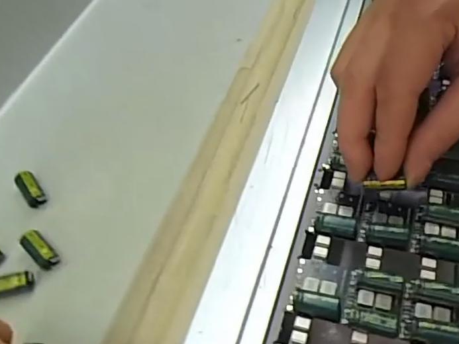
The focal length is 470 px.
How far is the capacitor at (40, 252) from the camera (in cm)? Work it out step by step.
Edge pixels: (25, 232), (54, 266)
Actual size ≈ 2.1 cm
Size in the image = √((54 − 25)² + (266 − 232)²) = 45 px
Depth = focal length × actual size ÷ size in the image = 470 × 2.1 ÷ 45 = 21.9 cm
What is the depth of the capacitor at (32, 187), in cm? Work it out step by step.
Edge pixels: (20, 171), (40, 205)
Actual size ≈ 2.1 cm
Size in the image = √((40 − 20)² + (205 − 171)²) = 39 px
Depth = focal length × actual size ÷ size in the image = 470 × 2.1 ÷ 39 = 25.3 cm
